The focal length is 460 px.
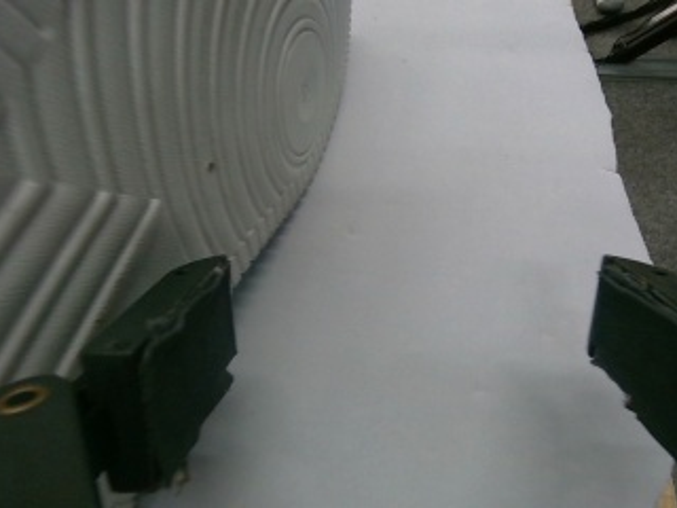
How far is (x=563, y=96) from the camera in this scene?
178mm

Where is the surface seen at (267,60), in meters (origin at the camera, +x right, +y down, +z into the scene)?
(-0.018, -0.051, 0.122)

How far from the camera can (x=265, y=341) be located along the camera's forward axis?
0.453 feet

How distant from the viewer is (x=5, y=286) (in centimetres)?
7.0

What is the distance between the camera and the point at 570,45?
0.635 ft

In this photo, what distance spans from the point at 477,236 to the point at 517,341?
1.48 inches

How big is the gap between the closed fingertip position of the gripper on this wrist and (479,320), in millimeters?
35

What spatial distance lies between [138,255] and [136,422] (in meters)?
0.036

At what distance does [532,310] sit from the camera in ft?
0.437

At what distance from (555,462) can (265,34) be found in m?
0.130

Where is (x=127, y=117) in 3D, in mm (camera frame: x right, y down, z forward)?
(-36, -24, 82)

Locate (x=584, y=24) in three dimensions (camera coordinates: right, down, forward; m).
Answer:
(0.704, -0.656, 1.256)

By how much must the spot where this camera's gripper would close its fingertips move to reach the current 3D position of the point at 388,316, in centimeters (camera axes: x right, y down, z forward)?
(-0.2, 1.0, 2.6)

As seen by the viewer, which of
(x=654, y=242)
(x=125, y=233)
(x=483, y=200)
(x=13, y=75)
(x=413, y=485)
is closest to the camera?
(x=13, y=75)

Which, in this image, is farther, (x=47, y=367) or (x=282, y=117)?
(x=282, y=117)

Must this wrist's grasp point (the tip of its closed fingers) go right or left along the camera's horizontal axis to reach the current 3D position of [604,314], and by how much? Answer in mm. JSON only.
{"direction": "right", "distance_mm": 34}

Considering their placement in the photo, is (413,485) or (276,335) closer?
(413,485)

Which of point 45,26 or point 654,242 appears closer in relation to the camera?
point 45,26

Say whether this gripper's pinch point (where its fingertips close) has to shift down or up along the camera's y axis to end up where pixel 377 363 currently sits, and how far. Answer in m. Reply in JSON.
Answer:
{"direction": "down", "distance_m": 0.023}

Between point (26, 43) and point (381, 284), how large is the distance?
104 millimetres

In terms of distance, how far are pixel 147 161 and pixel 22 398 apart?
4.6 centimetres

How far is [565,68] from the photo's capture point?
186 mm

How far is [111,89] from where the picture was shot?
78 mm

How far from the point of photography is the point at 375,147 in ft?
0.575

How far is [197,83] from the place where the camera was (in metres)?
0.097

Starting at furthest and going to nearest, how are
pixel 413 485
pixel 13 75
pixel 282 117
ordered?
pixel 282 117 → pixel 413 485 → pixel 13 75

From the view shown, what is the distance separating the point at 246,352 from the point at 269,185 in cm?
5.0
